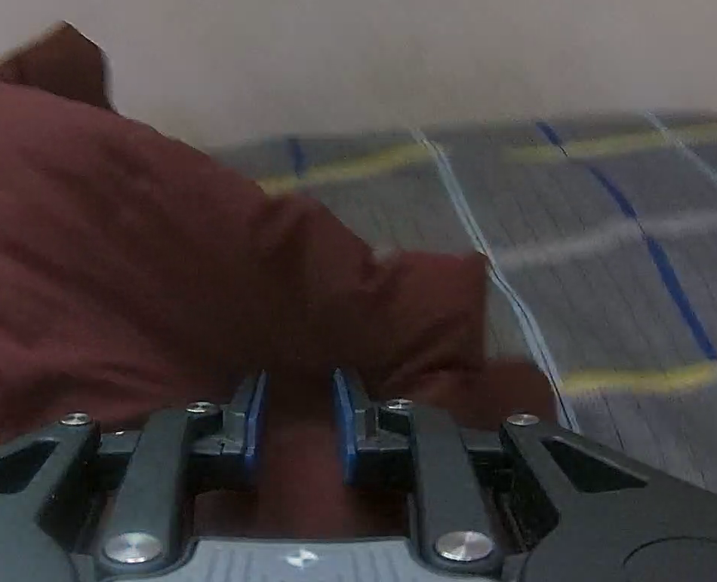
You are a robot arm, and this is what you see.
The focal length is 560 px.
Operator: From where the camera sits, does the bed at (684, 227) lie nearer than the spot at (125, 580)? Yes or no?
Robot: no
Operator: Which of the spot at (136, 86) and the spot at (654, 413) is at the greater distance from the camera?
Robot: the spot at (136, 86)
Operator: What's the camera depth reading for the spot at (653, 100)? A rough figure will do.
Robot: around 47cm
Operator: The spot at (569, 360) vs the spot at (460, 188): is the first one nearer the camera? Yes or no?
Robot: yes
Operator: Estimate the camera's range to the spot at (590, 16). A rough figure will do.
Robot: around 41cm
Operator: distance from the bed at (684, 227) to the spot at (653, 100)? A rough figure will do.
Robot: around 20cm
